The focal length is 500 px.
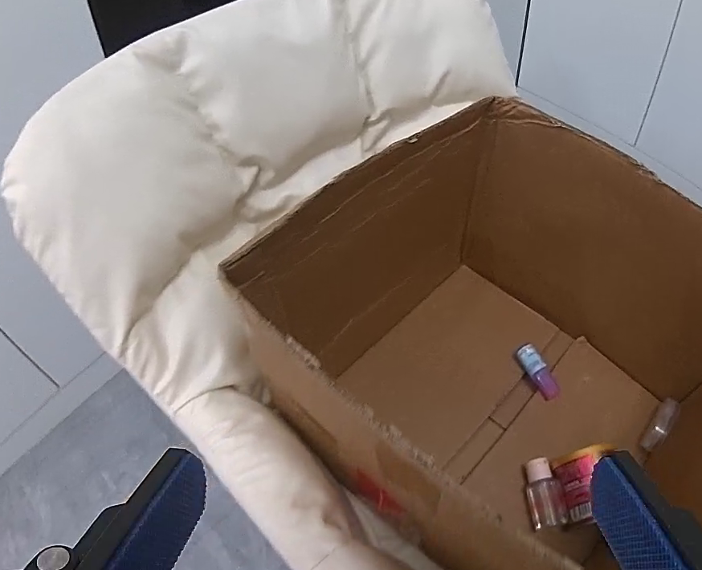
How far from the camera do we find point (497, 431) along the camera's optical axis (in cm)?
42.1

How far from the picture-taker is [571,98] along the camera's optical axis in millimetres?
1303

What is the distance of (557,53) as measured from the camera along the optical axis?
1240 mm

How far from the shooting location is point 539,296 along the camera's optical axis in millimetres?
483

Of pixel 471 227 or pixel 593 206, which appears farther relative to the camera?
pixel 471 227

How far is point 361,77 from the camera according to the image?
45.7cm

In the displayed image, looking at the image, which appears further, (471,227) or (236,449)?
(471,227)

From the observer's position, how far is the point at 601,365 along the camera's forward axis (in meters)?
0.451

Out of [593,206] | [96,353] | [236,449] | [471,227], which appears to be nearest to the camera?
[236,449]

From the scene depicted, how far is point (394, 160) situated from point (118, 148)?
0.201 m

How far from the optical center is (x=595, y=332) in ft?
1.475

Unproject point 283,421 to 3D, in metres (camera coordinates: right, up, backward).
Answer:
(-0.054, -0.105, -0.371)

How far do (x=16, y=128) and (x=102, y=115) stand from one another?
16.06 inches

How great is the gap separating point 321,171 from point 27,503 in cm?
93.0

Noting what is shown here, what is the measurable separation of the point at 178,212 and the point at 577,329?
39.0 cm

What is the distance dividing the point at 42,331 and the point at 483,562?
0.850 meters

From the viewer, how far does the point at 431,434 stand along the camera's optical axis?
0.426 m

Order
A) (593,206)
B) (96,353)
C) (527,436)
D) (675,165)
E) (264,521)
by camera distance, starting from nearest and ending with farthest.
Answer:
(264,521)
(593,206)
(527,436)
(96,353)
(675,165)

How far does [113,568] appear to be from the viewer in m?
0.066

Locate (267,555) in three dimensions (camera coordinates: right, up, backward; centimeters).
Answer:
(-15.0, -45.3, -74.1)

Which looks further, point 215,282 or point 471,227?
point 471,227

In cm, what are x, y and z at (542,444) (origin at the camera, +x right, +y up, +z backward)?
(17.3, -14.4, -40.8)

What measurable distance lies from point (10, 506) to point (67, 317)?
0.458 meters
